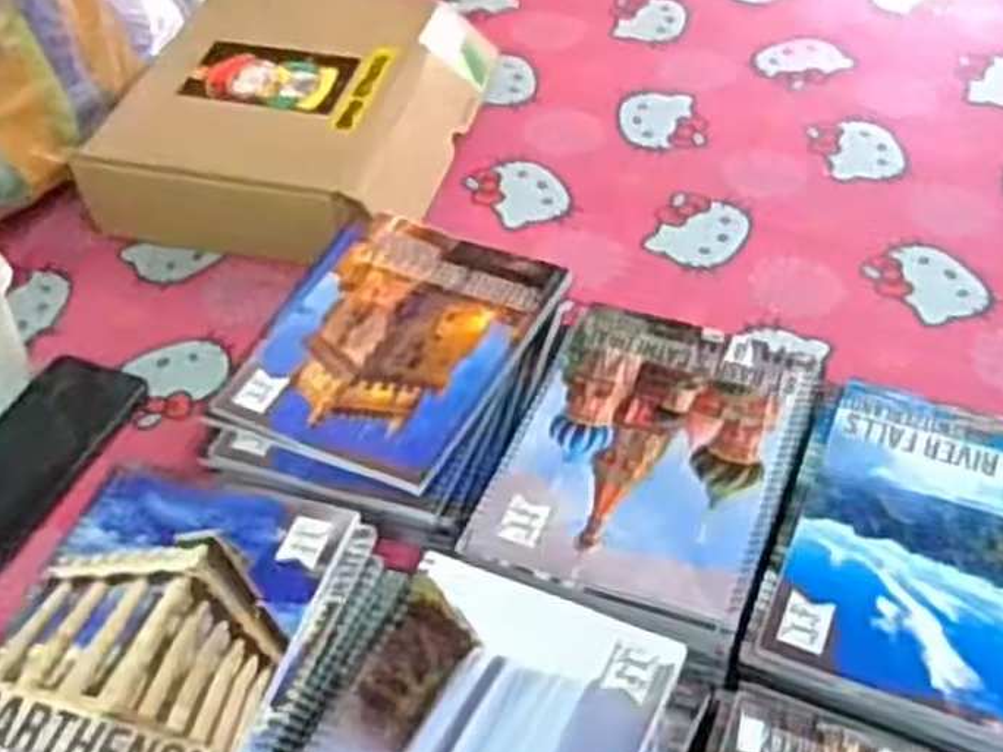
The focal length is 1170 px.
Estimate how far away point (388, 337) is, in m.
0.726
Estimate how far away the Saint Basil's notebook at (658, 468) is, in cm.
66.7
